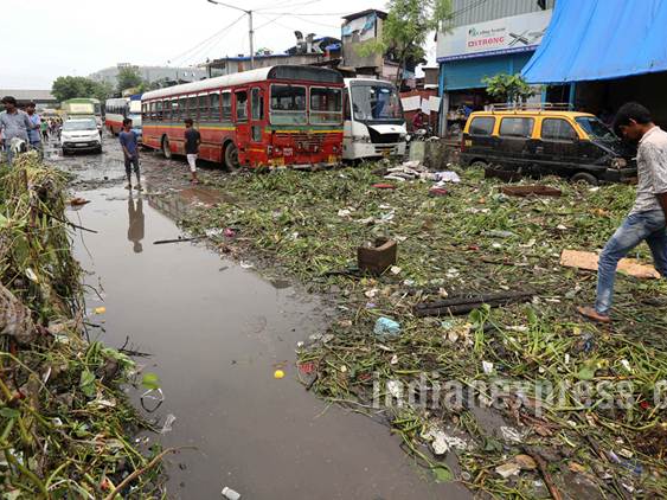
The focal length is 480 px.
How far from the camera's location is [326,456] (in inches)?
116

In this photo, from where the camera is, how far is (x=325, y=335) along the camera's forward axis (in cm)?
440

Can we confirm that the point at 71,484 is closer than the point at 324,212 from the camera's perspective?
Yes

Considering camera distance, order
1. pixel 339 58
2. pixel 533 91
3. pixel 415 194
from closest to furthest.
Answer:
pixel 415 194, pixel 533 91, pixel 339 58

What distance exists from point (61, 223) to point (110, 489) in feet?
9.47

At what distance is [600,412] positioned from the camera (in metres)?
3.36

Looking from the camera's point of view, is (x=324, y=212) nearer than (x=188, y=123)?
Yes

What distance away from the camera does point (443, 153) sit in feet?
48.8

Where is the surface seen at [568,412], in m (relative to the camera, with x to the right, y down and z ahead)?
(1.55, 1.09, 3.36)

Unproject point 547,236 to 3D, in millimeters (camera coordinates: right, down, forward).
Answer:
(3126, -201, 7373)

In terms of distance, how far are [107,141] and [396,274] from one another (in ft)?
100

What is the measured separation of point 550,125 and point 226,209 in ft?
24.0

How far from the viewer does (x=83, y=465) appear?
239cm

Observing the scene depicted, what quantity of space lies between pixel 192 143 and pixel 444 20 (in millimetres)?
13853

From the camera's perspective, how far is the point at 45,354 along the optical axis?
2540 mm

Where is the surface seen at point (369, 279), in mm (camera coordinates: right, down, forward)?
(408, 343, 5743)

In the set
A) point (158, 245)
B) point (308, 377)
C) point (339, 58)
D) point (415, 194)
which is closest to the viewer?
point (308, 377)

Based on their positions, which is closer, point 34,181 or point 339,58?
point 34,181

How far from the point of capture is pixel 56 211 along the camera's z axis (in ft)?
15.2

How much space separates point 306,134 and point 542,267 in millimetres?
8354

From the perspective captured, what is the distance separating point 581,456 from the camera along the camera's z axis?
2982 millimetres

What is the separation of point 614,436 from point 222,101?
43.1ft

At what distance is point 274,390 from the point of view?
361 centimetres
